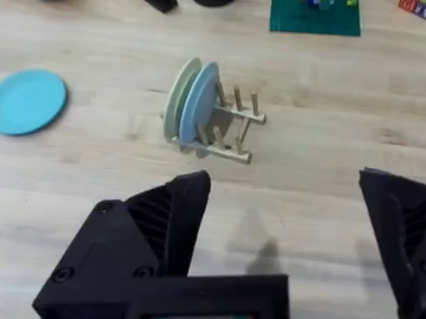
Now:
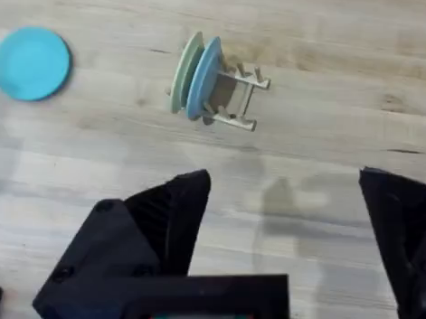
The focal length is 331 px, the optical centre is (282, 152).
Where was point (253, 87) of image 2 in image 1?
[249, 121]
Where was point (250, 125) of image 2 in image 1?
[246, 155]
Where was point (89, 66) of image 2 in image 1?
[85, 104]
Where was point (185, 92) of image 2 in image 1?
[179, 114]
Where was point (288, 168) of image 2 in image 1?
[286, 202]
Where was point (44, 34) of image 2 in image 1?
[45, 75]
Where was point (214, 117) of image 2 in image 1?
[208, 148]
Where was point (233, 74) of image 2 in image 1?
[230, 108]
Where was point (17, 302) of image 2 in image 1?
out of view
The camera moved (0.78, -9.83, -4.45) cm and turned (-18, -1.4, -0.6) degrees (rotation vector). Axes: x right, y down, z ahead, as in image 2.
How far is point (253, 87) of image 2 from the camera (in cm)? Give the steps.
In image 1: (249, 121)
Lens distortion: small
With the camera's turn undone = (249, 121) rotated by (18, 1.4, 0.6) degrees = (256, 9)
Shift in y = 9 - 87 = -78 px
Pixels from centre = 9 - 152 = -143 px
Depth = (focal length * move down - pixels from centre * move ahead) / shift = (331 * (-9.83) - (-143) * (-4.45)) / (-78) = (-3253.73 - 636.35) / (-78) = -3890.08 / (-78) = 49.9 cm
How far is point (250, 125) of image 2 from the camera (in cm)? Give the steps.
In image 1: (246, 155)
Lens distortion: small
With the camera's turn undone = (246, 155) rotated by (18, 1.4, 0.6) degrees = (253, 48)
Shift in y = 48 - 125 = -77 px
Pixels from centre = 48 - 152 = -104 px
Depth = (focal length * move down - pixels from centre * move ahead) / shift = (331 * (-9.83) - (-104) * (-4.45)) / (-77) = (-3253.73 - 462.8) / (-77) = -3716.53 / (-77) = 48.3 cm
